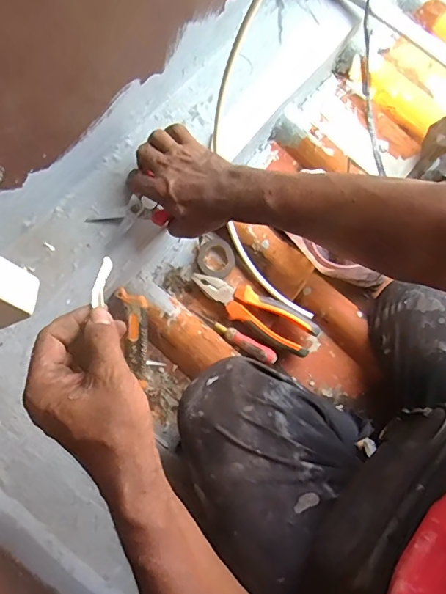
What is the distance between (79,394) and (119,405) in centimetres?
2.9

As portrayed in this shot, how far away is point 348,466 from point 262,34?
627 millimetres

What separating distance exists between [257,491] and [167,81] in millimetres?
526

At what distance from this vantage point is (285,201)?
455 millimetres

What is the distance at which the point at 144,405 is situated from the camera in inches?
13.00

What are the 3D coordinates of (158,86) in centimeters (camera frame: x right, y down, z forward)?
(-8.7, -28.2, 60.9)

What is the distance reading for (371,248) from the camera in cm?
41.8

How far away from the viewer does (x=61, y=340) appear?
353 mm

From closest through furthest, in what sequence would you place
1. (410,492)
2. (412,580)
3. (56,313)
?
1. (412,580)
2. (410,492)
3. (56,313)

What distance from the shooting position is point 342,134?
0.768m

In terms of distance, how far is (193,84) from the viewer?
0.657m

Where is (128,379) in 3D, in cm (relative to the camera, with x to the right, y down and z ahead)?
(-6.8, 5.9, 32.7)

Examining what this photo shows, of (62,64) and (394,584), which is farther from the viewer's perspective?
(62,64)

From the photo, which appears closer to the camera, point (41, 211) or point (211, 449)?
point (211, 449)

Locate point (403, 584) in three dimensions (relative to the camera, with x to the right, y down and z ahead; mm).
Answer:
(123, 197, 310)

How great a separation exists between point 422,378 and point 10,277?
47.4cm

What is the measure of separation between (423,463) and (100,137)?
0.527 meters

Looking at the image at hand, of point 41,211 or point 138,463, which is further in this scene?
point 41,211

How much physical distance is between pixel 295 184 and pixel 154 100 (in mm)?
283

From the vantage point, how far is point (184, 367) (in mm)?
636

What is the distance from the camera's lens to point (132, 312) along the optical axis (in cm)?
60.4

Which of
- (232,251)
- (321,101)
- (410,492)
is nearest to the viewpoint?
(410,492)

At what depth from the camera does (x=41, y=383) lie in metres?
0.328
